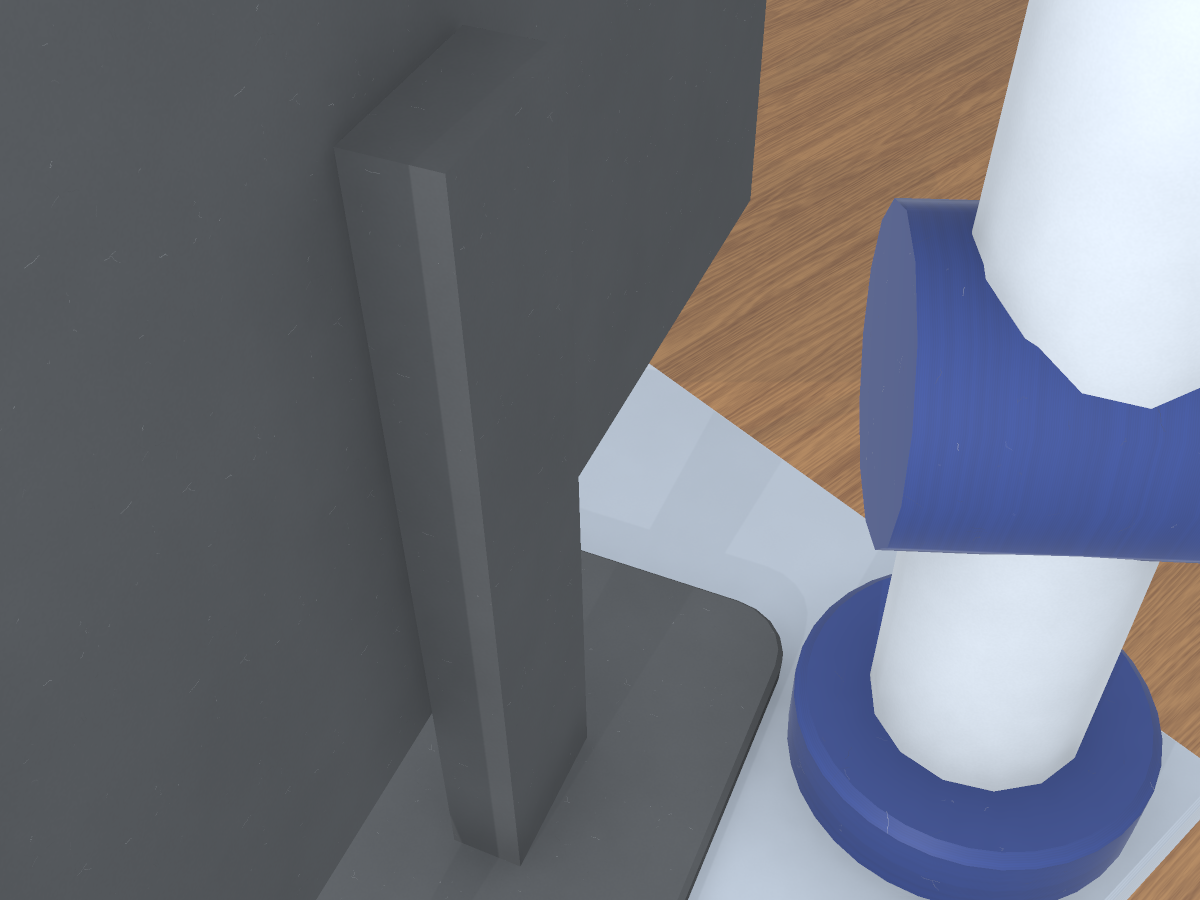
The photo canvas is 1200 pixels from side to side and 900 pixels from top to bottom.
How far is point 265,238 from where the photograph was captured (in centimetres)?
25.2

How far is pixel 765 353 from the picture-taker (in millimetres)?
2029

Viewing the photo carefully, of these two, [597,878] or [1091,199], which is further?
[597,878]

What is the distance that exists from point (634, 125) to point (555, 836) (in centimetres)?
23.8

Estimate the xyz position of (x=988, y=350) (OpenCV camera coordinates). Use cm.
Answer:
(9.2, -2.3, 31.3)

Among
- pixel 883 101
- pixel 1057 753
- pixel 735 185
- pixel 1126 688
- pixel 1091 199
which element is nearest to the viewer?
pixel 1091 199

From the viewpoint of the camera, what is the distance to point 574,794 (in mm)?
464

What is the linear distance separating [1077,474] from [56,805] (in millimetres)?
235

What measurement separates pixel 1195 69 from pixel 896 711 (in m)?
0.248

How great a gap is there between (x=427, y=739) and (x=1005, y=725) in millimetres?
201

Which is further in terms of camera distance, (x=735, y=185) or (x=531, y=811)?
(x=735, y=185)

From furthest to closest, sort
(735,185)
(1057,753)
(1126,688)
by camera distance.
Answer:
(735,185), (1126,688), (1057,753)

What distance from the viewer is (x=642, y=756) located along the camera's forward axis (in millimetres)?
475

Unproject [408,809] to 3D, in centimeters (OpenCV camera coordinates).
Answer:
(-6.6, 12.4, 46.1)

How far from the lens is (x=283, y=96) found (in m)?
0.245

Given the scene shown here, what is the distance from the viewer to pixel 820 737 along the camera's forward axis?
45.0cm

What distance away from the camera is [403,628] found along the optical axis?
0.366 metres

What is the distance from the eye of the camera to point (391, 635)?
0.359 metres

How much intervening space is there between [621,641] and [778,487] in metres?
0.115

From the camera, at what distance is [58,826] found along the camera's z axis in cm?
24.3

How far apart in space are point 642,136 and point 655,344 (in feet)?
0.338

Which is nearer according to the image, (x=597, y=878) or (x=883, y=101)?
(x=597, y=878)

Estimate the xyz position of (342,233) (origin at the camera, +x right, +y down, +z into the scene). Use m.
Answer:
(-0.054, -0.045, 0.278)
